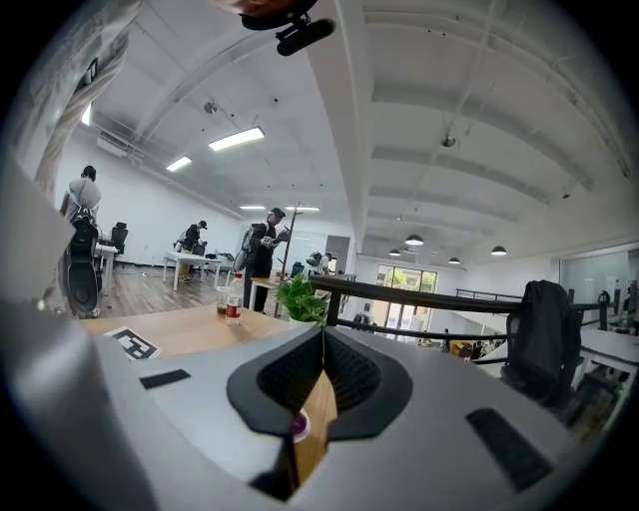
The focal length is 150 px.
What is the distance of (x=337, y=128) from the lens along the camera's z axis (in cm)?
94.5

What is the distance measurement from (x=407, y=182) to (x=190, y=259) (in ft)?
17.283

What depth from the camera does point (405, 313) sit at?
4.613 m

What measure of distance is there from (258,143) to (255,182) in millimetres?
1869

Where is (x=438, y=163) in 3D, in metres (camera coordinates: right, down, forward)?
(2.351, -1.860, 2.393)

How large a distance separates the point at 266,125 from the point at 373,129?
2.034 m

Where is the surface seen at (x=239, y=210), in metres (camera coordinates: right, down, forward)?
(-3.559, -1.817, 5.703)

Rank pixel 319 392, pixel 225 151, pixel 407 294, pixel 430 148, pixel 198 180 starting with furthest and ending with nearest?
pixel 198 180 → pixel 225 151 → pixel 430 148 → pixel 407 294 → pixel 319 392

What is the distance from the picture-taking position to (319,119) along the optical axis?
2156 mm

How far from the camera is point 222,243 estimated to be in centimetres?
533.6

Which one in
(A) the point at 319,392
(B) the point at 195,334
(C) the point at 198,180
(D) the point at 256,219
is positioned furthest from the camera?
(D) the point at 256,219

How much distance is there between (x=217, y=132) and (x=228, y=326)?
13.131ft

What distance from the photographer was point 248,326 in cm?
55.3

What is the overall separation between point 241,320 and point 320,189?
182.41 inches

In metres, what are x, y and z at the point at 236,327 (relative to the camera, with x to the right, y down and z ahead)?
(-0.351, 0.296, 0.516)

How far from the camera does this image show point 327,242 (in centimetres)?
543.0

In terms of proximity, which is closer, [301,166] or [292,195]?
[301,166]

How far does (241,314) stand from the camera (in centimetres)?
65.0

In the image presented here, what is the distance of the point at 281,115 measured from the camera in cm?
208.7

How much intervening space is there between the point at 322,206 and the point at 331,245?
1531 millimetres

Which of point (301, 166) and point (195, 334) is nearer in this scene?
point (195, 334)

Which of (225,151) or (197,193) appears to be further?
(197,193)

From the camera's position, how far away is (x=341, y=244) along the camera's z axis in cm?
534.4
